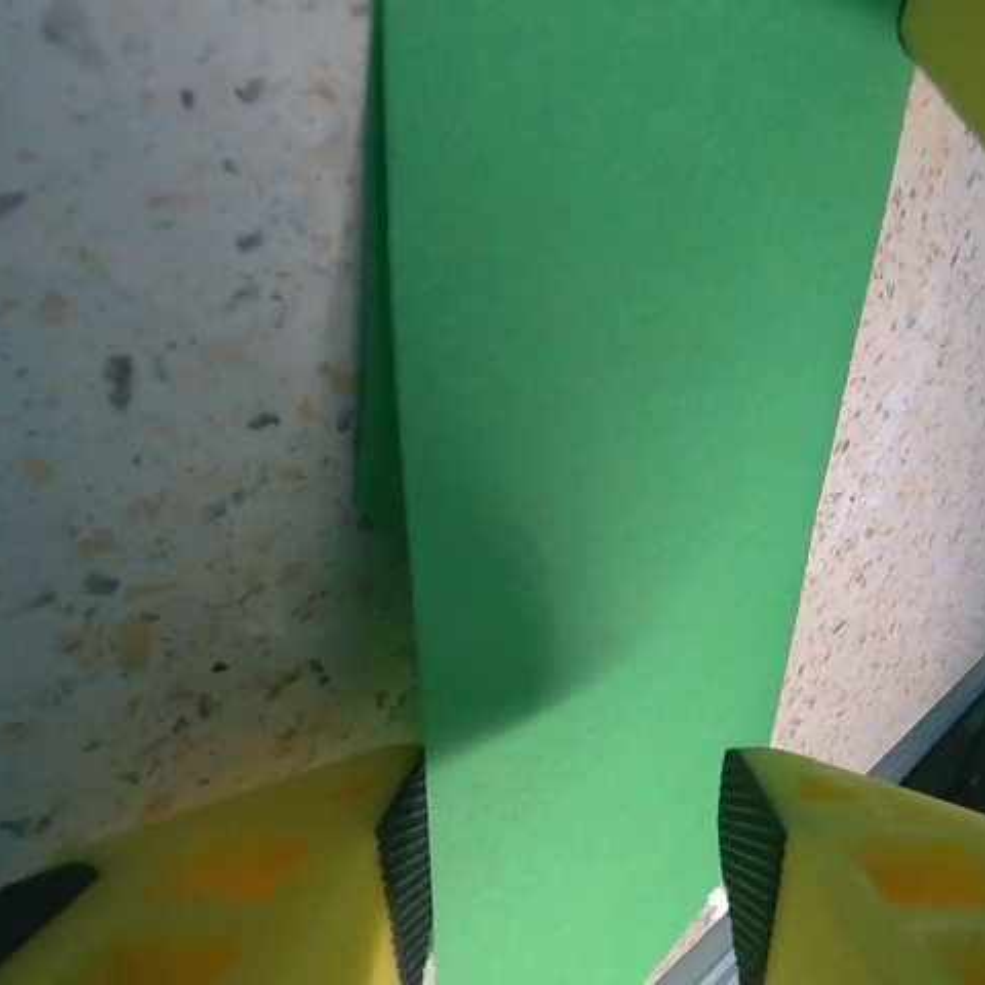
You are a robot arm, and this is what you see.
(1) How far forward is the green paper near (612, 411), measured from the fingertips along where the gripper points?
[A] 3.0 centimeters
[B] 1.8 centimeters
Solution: A
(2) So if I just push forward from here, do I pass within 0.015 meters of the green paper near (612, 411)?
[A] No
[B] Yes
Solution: A
